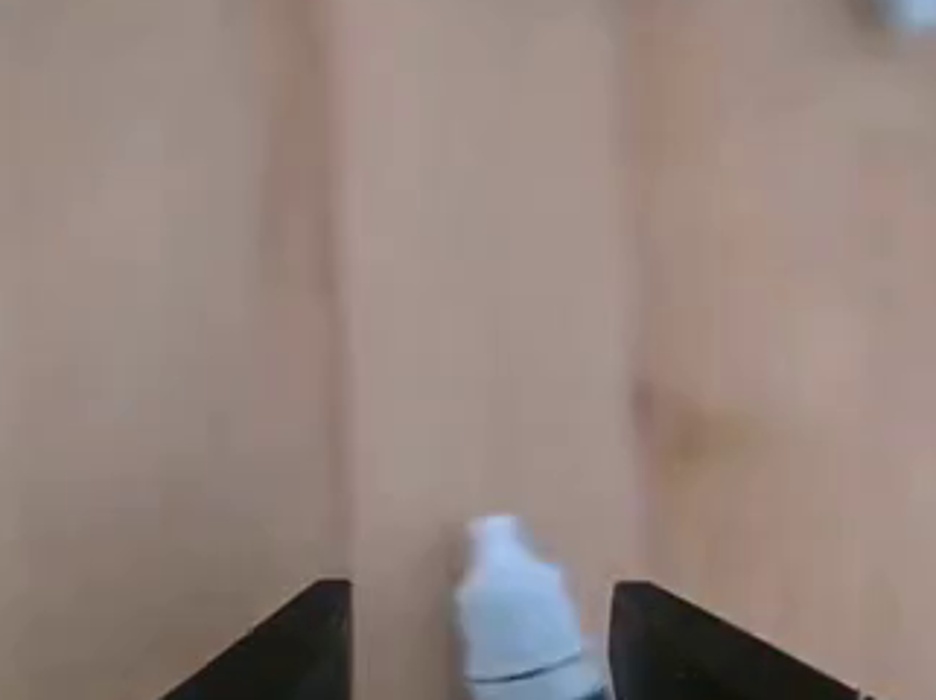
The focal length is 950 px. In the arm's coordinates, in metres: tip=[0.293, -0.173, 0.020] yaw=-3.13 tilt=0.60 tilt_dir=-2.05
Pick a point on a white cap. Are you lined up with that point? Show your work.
White cap: at (514, 611)
Where the gripper would land if it went straight down: (414, 631)
Offset right in the image: about 0.008 m
Offset up in the image: about 0.003 m
Image right, in the arm's axes = (cos(yaw), sin(yaw)) = (cos(-3.13), sin(-3.13)) = (-1.000, -0.012)
Image up, in the arm's axes = (-sin(yaw), cos(yaw)) = (0.012, -1.000)
Move = offset right * image right + offset up * image up = 0.008 * (-1.000, -0.012) + 0.003 * (0.012, -1.000) = (-0.008, -0.003) m
New position = tip + move = (0.293, -0.173) + (-0.008, -0.003) = (0.285, -0.176) m
Distance to move = sqrt((-0.008)^2 + (-0.003)^2) = 0.009 m
Lined up (within 0.02 m)? 0.009 < 0.02, so yes
